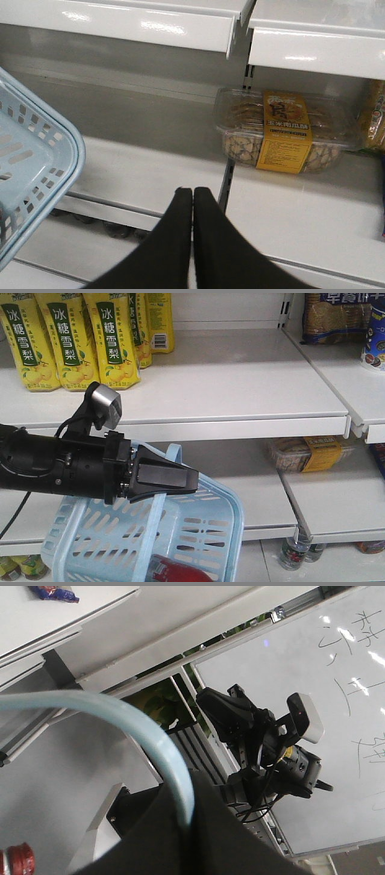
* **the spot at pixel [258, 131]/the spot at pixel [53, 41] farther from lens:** the spot at pixel [53, 41]
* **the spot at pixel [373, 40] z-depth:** 21.2 centimetres
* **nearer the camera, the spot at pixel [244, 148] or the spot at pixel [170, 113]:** the spot at pixel [244, 148]
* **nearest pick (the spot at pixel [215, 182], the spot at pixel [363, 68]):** the spot at pixel [363, 68]
